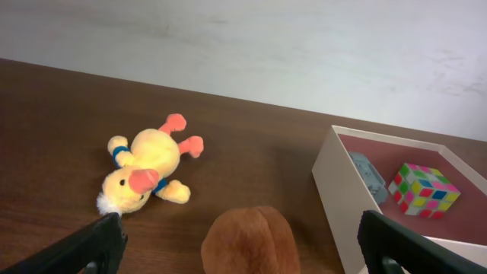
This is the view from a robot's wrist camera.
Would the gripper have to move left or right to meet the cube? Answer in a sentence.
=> Relative to the end effector, the cube falls on the right.
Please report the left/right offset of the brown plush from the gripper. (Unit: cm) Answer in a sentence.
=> The off-center distance of the brown plush from the gripper centerline is 0.4 cm to the right.
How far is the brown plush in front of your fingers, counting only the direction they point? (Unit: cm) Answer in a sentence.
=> Along where the gripper points, the separation between its tips and the brown plush is 6.2 cm.
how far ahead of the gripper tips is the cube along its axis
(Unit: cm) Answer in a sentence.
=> Along the gripper's pointing direction, the cube lies ahead of the fingertips by 20.5 cm.
